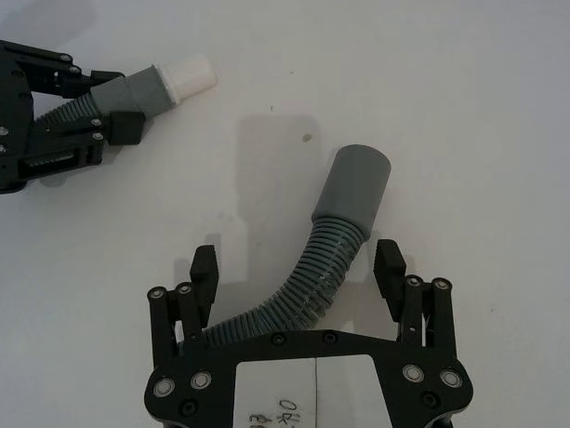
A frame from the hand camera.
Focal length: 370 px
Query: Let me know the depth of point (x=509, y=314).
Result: 17.0 centimeters or so.
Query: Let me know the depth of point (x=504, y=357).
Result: 16.3 centimeters or so.
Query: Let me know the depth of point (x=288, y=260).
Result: 18.5 centimeters or so.
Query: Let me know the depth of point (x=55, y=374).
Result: 17.3 centimeters or so.
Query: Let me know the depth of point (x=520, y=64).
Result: 21.9 centimeters or so.
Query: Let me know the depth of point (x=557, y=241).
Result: 18.1 centimeters or so.
